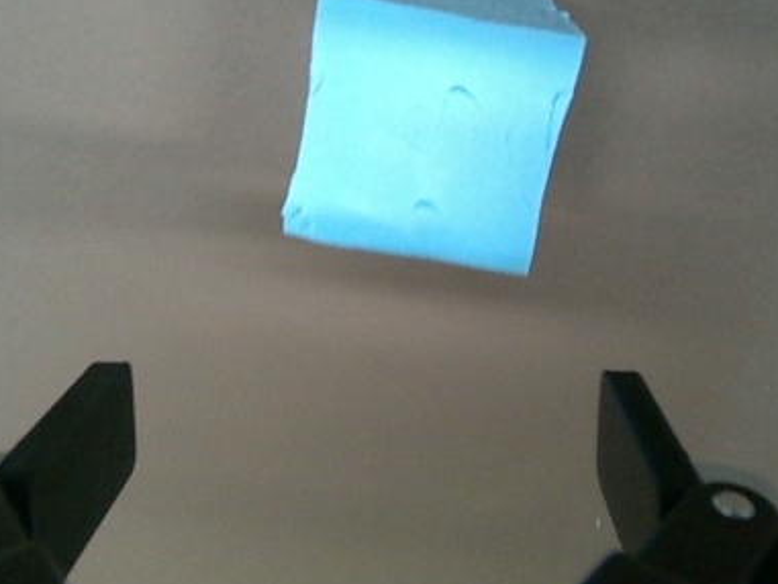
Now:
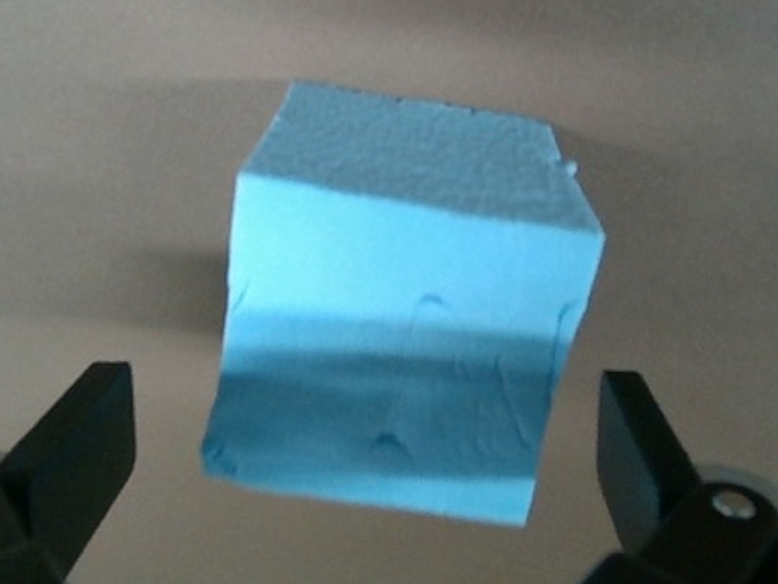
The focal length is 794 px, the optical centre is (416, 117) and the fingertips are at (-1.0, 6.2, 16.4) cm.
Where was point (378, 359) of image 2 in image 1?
[418, 134]
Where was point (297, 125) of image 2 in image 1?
out of view
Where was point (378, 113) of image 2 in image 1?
out of view
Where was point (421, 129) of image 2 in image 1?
out of view
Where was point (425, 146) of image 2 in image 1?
out of view
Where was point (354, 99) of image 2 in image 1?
out of view
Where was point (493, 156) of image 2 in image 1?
[504, 1]
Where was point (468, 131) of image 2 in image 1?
out of view
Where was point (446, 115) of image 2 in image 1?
out of view
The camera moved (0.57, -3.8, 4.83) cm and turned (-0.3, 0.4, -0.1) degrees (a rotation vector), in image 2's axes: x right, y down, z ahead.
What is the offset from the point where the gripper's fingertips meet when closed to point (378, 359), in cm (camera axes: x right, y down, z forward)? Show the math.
Match in image 1: (418, 134)
Lens distortion: small
With the camera's turn undone = (418, 134) rotated by (0.3, -0.4, 0.1) degrees = (412, 130)
Shift in y = 130 − 359 = -229 px
Pixels from centre = 130 − 117 = 13 px
Depth = (focal length × move down − pixels from centre × move ahead) ÷ shift = (794 × (-3.8) − 13 × 4.83) ÷ (-229) = (-3017.2 − 62.79) ÷ (-229) = -3079.99 ÷ (-229) = 13.4 cm
Right of the camera = (x − centre x) × depth ÷ focal length = (378 − 416) × 13.4 ÷ 794 = -0.6 cm
Down from the camera = (y − centre y) × depth ÷ focal length = (359 − 117) × 13.4 ÷ 794 = 4.1 cm
From the fingertips = (right, down, depth) − fingertips = (-0.6, 4.1, 13.4) − (-1.0, 6.2, 16.4) = (0.4, -2.1, -3.0) cm
Is that point where the fingertips would close? no
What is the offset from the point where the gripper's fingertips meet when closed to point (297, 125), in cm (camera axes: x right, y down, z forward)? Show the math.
Match in image 1: out of view, so can't triangulate
Depth by eye ≈ 15.2 cm
Right of the camera = (x − centre x) × depth ÷ focal length = (297 − 416) × 15.2 ÷ 794 = -2.3 cm
Down from the camera = (y − centre y) × depth ÷ focal length = (125 − 117) × 15.2 ÷ 794 = 0.2 cm
From the fingertips = (right, down, depth) − fingertips = (-2.3, 0.2, 15.2) − (-1.0, 6.2, 16.4) = (-1.3, -6.0, -1.2) cm
Is that point where the fingertips would close? no
